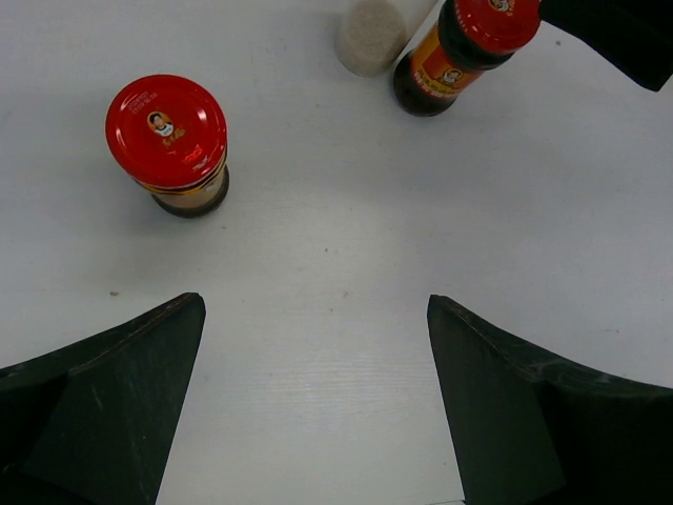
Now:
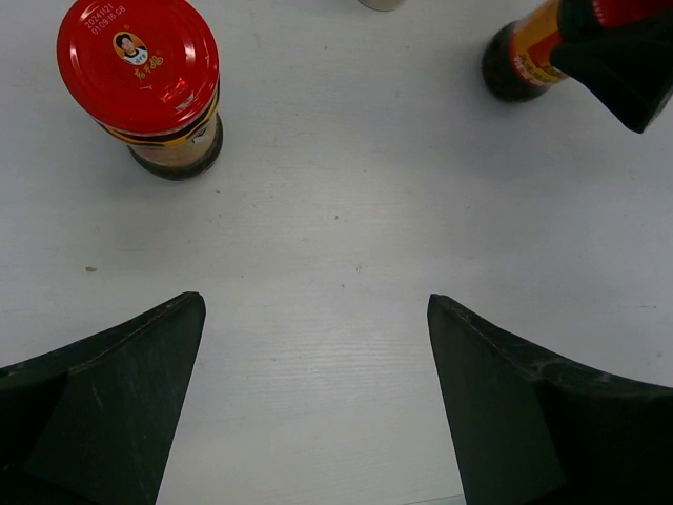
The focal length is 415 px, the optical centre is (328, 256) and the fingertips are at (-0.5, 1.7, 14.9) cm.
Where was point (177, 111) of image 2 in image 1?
[194, 170]
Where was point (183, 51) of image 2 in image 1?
[200, 124]
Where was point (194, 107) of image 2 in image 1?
[207, 166]
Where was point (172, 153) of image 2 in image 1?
[188, 198]
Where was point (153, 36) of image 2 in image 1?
[177, 114]
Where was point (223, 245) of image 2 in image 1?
[227, 274]
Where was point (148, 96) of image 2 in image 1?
[173, 159]
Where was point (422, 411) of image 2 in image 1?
[403, 424]
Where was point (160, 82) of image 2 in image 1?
[182, 148]
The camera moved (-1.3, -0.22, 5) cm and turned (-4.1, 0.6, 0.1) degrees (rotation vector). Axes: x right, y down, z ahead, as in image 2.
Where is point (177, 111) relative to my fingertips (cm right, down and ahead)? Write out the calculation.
Same point in image 1: (194, 170)
Lens distortion: small
With the camera's turn undone = (194, 170) rotated by (4.1, -0.6, -0.1) degrees = (187, 138)
Shift in y = 138 - 111 = 27 px
Pixels from centre = 138 - 256 = -118 px
Depth = (focal length * move down - pixels from centre * move ahead) / shift = (415 * (-0.22) - (-118) * 5) / 27 = (-91.3 - (-590)) / 27 = 498.7 / 27 = 18.5 cm
Right of the camera = (x - centre x) * depth / focal length = (177 - 328) * 18.5 / 415 = -6.7 cm
Down from the camera = (y - centre y) * depth / focal length = (111 - 256) * 18.5 / 415 = -6.5 cm
From the fingertips = (right, down, depth) - fingertips = (-6.7, -6.5, 18.5) - (-0.5, 1.7, 14.9) = (-6.2, -8.2, 3.6) cm
Between the fingers? no
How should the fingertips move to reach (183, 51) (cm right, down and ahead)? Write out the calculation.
Same point in image 1: (200, 124)
Lens distortion: small
With the camera's turn undone = (200, 124) rotated by (4.1, -0.6, -0.1) degrees = (192, 90)
Shift in y = 90 - 51 = 39 px
Pixels from centre = 90 - 256 = -166 px
Depth = (focal length * move down - pixels from centre * move ahead) / shift = (415 * (-0.22) - (-166) * 5) / 39 = (-91.3 - (-830)) / 39 = 738.7 / 39 = 18.9 cm
Right of the camera ≈ -6.7 cm
Down from the camera ≈ -9.5 cm
From the fingertips = (right, down, depth) - fingertips = (-6.7, -9.5, 18.9) - (-0.5, 1.7, 14.9) = (-6.2, -11.2, 4.0) cm
Between the fingers? no
